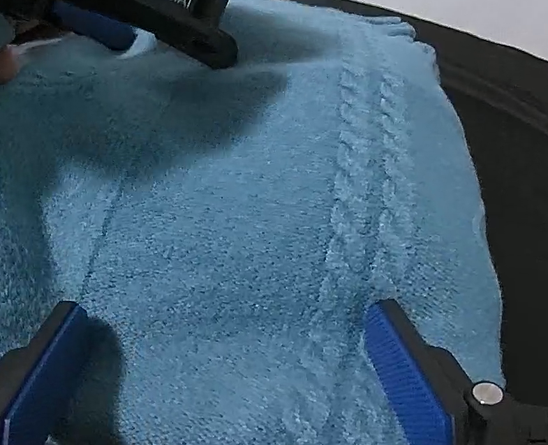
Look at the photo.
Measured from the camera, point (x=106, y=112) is 0.13 m away.
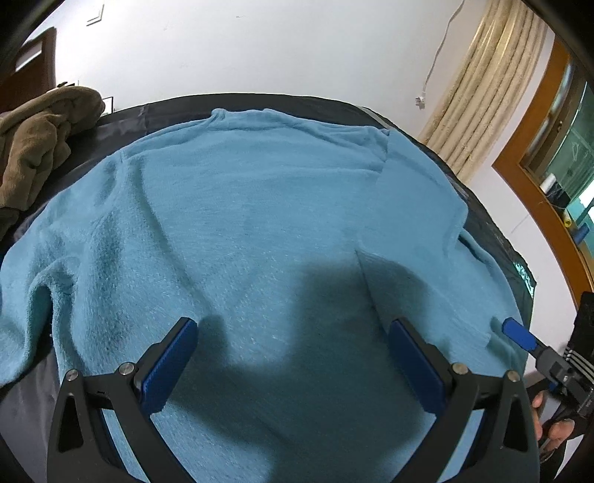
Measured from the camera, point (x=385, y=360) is 0.14 m away.
